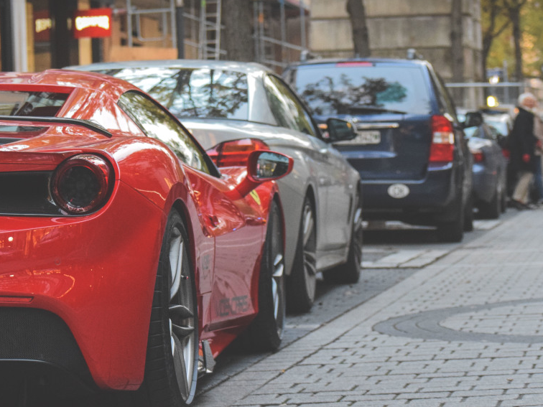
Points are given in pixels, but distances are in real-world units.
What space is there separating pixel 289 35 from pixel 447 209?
101 ft

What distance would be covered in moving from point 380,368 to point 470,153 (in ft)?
36.2

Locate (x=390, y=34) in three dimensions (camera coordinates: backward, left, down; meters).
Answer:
(-35.21, -3.17, -4.53)

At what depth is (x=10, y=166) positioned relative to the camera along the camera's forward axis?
13.5ft

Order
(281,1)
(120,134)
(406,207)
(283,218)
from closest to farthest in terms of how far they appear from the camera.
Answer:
(120,134)
(283,218)
(406,207)
(281,1)

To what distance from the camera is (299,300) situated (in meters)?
8.30

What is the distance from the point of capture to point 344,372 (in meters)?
6.05

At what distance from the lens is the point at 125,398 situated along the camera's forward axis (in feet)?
15.3

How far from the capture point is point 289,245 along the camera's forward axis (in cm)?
788

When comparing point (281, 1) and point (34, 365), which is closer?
point (34, 365)

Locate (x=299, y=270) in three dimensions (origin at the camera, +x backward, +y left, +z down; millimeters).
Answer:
(-8157, -176, 414)

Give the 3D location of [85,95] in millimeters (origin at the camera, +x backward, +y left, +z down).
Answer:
(-5085, 726, -423)

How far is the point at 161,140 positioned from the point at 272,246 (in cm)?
143

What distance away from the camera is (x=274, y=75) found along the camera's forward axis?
8.97 metres

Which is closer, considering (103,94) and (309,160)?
(103,94)

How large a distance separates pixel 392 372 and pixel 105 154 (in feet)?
7.44

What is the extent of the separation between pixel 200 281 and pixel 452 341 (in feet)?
7.30

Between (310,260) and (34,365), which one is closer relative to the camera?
(34,365)

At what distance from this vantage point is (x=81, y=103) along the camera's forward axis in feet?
16.4

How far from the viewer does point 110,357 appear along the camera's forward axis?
13.9 feet

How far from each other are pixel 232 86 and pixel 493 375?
3175 millimetres

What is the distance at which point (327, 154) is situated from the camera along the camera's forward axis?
30.3 feet

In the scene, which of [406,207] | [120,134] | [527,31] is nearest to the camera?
[120,134]
